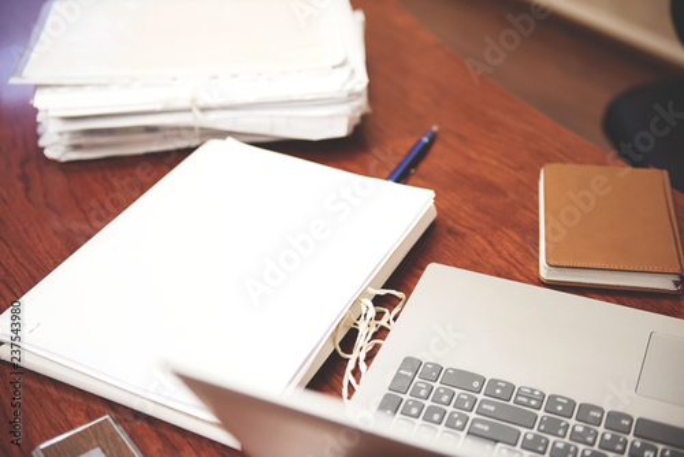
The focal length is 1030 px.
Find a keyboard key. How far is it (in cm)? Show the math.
Location: (506, 413)
Opposite edges: (478, 407), (535, 420)
Size in pixels = √((535 − 478)² + (420 − 407)²) = 58 px
Real size ≈ 3.7 cm
Distance = focal length × real size / size in pixels = 1030 × 3.7 / 58 = 65.7 cm
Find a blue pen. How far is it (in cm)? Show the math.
Location: (413, 156)
Opposite edges: (394, 181), (435, 126)
Size in pixels = √((435 − 394)² + (181 − 126)²) = 69 px
Real size ≈ 5.9 cm
Distance = focal length × real size / size in pixels = 1030 × 5.9 / 69 = 88.1 cm
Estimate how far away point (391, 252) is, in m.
0.753
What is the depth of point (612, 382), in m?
0.665
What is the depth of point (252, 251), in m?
0.767
